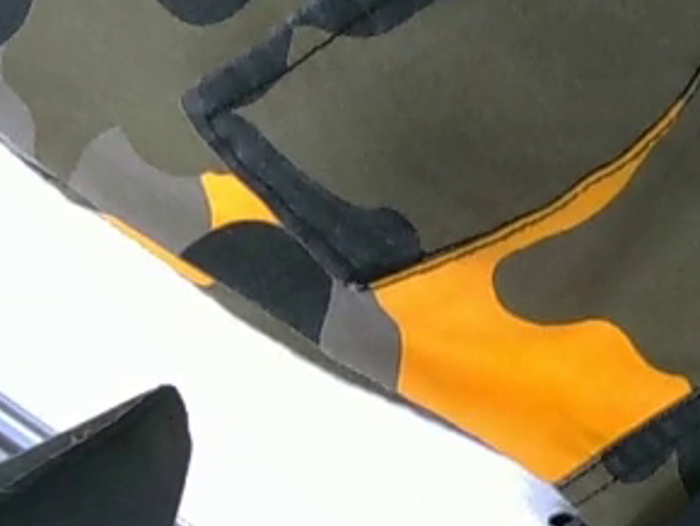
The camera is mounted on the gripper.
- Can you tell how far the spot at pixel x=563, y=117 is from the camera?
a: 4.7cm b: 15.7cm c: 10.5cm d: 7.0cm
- b
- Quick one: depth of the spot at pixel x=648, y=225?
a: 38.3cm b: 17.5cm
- b
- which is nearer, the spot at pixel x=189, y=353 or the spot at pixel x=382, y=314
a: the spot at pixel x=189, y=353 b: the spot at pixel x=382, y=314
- b
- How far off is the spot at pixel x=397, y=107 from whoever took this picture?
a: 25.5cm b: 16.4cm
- b
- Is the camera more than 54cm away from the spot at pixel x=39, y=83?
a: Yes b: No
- b
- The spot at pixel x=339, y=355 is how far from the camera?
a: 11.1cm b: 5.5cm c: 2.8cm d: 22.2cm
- d
